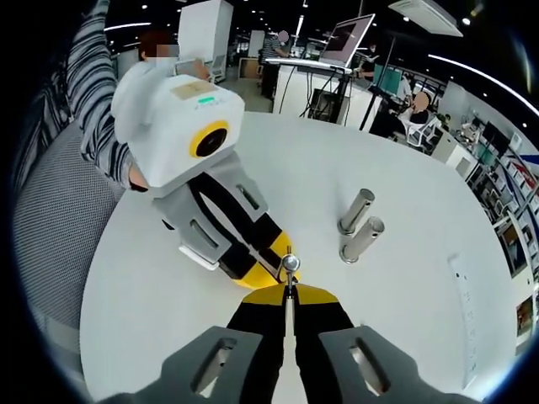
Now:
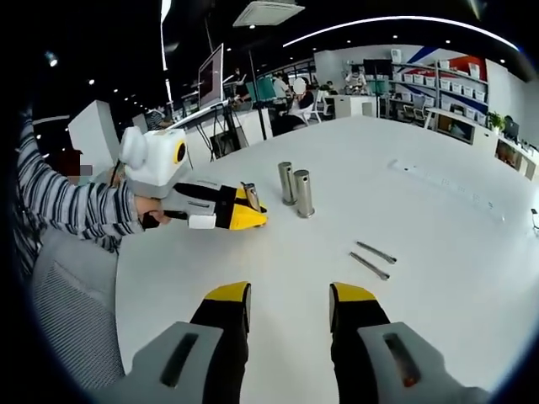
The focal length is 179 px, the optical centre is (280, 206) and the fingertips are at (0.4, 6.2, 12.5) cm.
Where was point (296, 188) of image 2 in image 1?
[360, 228]
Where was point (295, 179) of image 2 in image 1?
[365, 221]
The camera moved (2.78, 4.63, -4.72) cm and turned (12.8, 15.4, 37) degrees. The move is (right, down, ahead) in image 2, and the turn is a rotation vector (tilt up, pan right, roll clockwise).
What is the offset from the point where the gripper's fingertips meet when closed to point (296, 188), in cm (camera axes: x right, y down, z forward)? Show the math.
Same point in image 1: (360, 228)
Lens distortion: small
Without the rotation = (360, 228) rotated by (-12.8, -15.4, -37) degrees = (321, 228)
Shift in y = 228 - 188 = 40 px
Pixels from centre = 228 - 206 = 22 px
Depth = (focal length · move down - pixels from centre · move ahead) / shift = (179 · 4.63 - 22 · (-4.72)) / 40 = (828.77 - (-103.84)) / 40 = 932.61 / 40 = 23.3 cm
Right of the camera = (x - centre x) · depth / focal length = (296 - 280) · 23.3 / 179 = 2.1 cm
Down from the camera = (y - centre y) · depth / focal length = (188 - 206) · 23.3 / 179 = -2.3 cm
Offset = (right, down, depth) - fingertips = (2.1, -2.3, 23.3) - (0.4, 6.2, 12.5) = (1.7, -8.5, 10.8) cm
Would closing now pinch that exact spot? no
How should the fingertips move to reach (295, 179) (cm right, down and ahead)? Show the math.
Same point in image 1: (365, 221)
Lens distortion: small
Without the rotation = (365, 221) rotated by (-12.8, -15.4, -37) degrees = (320, 220)
Shift in y = 220 - 179 = 41 px
Pixels from centre = 220 - 206 = 14 px
Depth = (focal length · move down - pixels from centre · move ahead) / shift = (179 · 4.63 - 14 · (-4.72)) / 41 = (828.77 - (-66.08)) / 41 = 894.85 / 41 = 21.8 cm
Right of the camera = (x - centre x) · depth / focal length = (295 - 280) · 21.8 / 179 = 1.8 cm
Down from the camera = (y - centre y) · depth / focal length = (179 - 206) · 21.8 / 179 = -3.3 cm
Offset = (right, down, depth) - fingertips = (1.8, -3.3, 21.8) - (0.4, 6.2, 12.5) = (1.4, -9.5, 9.3) cm
Would closing now pinch that exact spot? no
